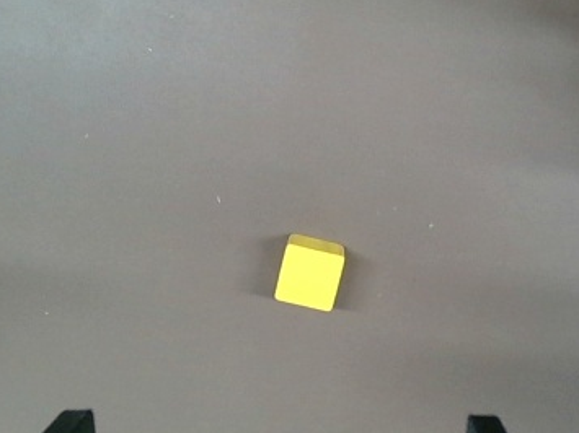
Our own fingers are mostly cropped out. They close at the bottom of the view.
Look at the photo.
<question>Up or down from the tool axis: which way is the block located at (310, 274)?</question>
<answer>down</answer>
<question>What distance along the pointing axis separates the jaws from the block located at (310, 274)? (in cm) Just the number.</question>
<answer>36.5</answer>
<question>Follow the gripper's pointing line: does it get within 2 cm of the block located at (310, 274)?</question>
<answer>no</answer>
